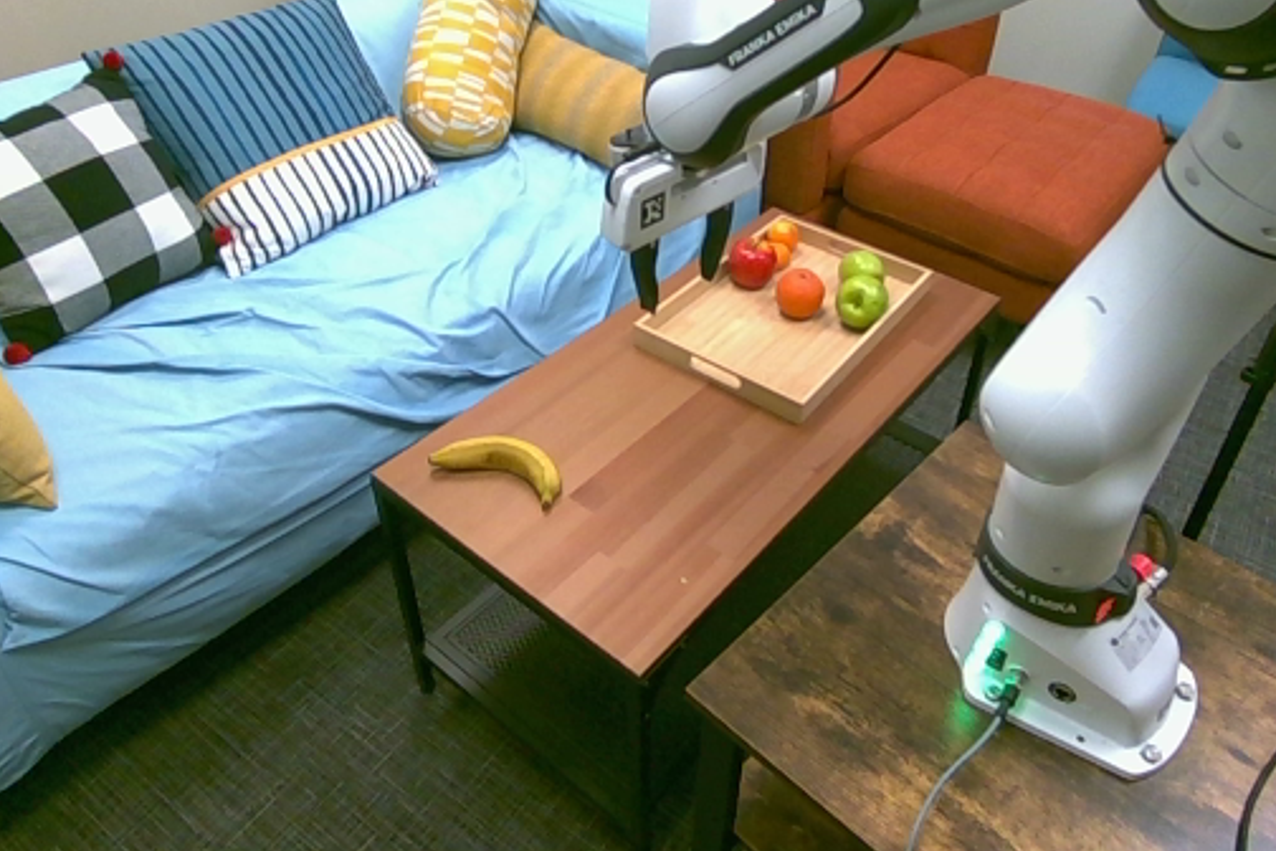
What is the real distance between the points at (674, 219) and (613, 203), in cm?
7.6
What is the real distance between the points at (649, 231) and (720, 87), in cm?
23.0
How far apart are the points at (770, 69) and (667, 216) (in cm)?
26.5
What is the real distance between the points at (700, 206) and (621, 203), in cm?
10.7
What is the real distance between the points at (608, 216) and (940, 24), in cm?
36.3
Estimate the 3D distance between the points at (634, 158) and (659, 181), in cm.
3.4
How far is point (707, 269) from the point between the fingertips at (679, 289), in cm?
4.1
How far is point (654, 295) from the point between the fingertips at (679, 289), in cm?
5.5
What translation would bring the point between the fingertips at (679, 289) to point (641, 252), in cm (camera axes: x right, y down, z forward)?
-3.9, -3.7, -8.2
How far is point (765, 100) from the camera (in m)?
0.731
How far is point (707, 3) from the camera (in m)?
0.840
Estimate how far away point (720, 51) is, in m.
0.737
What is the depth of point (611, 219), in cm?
92.7
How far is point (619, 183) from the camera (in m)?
0.909
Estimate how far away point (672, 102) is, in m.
0.769
